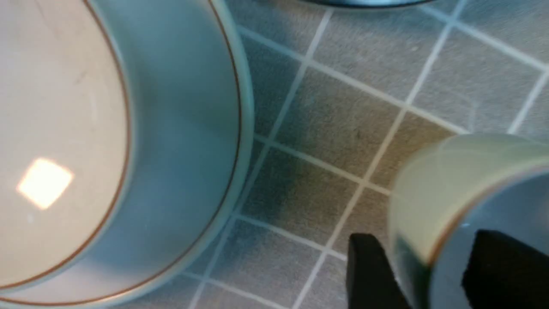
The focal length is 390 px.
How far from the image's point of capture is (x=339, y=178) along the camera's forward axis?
7.17 inches

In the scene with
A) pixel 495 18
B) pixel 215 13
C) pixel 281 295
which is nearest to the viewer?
pixel 215 13

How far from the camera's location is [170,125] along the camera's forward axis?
160 millimetres

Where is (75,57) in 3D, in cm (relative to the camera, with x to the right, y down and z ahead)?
(-8.4, -4.2, 15.9)

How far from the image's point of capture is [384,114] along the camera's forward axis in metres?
0.174

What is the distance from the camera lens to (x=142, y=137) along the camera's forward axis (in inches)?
6.50

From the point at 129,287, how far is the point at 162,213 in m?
0.037

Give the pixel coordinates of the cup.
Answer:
(446, 176)

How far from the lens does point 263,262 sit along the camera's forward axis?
0.637 ft

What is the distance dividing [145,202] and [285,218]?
0.065m

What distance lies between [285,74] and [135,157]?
75mm

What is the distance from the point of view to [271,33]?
165 millimetres

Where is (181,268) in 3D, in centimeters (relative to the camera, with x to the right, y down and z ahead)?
(-4.4, 4.7, 17.2)

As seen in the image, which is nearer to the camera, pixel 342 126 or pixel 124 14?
pixel 124 14

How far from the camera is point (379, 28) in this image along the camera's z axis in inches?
6.49

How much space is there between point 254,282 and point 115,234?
7.0cm

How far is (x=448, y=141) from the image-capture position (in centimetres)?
17.3

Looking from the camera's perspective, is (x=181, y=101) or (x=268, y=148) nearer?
(x=181, y=101)
